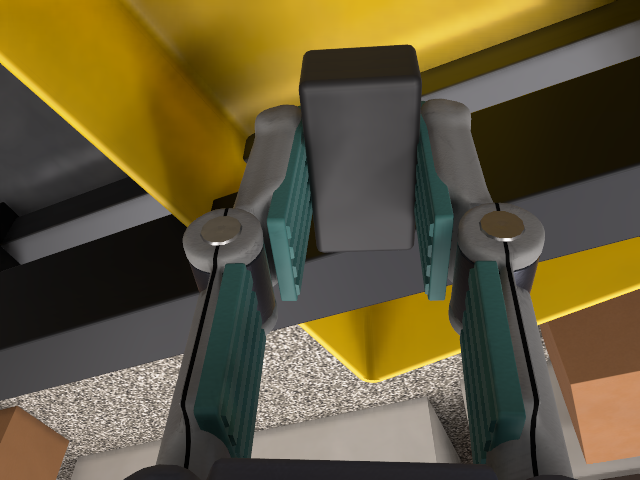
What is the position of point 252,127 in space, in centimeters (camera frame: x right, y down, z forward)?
(-4.5, -7.5, 37.4)

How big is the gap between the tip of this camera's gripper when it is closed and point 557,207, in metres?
0.120

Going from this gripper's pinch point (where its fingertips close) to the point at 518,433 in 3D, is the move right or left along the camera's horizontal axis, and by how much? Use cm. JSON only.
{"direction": "right", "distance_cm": 1.7}

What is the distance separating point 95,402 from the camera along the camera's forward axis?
7.412ft

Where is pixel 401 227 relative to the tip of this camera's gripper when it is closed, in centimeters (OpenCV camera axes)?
(1.1, 1.2, 0.7)

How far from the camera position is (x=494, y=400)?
0.078m

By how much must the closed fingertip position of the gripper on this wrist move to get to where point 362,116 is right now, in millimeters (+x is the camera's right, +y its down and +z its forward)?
(-1, -12, -14)

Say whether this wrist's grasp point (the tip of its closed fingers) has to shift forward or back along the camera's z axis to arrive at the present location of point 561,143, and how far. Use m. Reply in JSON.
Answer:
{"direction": "forward", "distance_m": 0.096}

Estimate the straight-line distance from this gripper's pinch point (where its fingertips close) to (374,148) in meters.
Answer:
0.010

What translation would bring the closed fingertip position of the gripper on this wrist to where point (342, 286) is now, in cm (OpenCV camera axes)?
(0.0, 3.6, 11.9)

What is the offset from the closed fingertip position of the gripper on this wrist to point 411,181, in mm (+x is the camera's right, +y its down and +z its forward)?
(12, 1, -2)

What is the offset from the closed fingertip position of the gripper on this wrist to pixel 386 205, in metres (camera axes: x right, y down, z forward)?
(0.006, 0.006, 0.003)

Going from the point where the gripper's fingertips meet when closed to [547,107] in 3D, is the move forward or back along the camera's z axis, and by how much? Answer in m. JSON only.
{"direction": "forward", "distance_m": 0.116}

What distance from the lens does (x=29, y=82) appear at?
0.230 m

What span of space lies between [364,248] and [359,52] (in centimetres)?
5.0

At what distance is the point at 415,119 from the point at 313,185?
0.095ft

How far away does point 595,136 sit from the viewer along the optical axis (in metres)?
0.226

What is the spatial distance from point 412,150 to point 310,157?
0.023 meters

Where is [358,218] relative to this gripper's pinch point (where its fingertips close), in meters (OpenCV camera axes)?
(0.000, 0.009, 0.006)

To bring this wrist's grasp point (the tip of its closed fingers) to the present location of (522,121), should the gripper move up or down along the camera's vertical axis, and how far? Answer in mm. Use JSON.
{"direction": "up", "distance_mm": 38}
